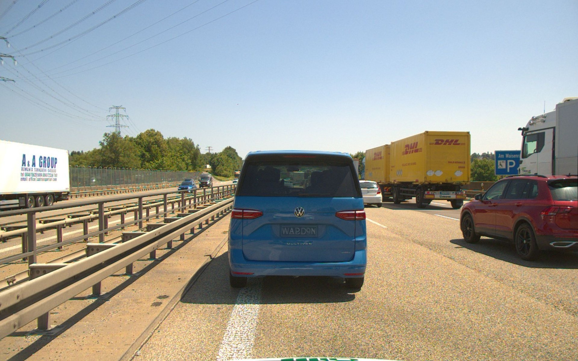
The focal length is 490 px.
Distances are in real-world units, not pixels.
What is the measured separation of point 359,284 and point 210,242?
5.26 meters

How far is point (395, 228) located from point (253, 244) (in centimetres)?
1002

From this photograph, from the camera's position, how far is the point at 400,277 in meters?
7.63

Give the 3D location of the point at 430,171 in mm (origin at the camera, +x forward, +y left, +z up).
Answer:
(26408, -7435, 336)

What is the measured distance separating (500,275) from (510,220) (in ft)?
8.42

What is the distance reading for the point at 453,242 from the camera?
39.9 feet

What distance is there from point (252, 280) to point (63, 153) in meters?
33.3

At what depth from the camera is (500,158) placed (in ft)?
118

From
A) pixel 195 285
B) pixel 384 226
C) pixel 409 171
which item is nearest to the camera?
pixel 195 285

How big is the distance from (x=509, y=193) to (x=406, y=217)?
363 inches

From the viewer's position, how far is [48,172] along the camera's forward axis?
32490 mm

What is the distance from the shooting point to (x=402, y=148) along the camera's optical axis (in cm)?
3082

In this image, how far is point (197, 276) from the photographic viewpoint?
24.2 feet

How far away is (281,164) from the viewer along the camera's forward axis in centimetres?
622

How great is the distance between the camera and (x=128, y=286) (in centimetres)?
648

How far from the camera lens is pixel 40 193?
31215 mm

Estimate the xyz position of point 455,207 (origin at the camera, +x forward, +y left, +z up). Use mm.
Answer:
(27667, -9237, -1606)

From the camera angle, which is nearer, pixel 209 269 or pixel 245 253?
pixel 245 253

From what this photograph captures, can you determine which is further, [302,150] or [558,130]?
[558,130]

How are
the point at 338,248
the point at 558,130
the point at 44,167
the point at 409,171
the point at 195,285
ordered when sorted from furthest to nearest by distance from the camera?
the point at 44,167, the point at 409,171, the point at 558,130, the point at 195,285, the point at 338,248

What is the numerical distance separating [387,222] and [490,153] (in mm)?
21997

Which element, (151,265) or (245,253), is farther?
(151,265)

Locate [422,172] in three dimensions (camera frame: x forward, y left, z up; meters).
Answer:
(26.73, -7.08, 0.25)
